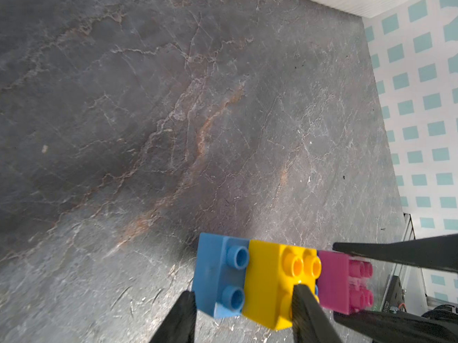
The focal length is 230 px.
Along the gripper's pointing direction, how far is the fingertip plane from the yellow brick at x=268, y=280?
0.007 metres
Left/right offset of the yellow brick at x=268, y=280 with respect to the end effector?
0.012 metres to the right
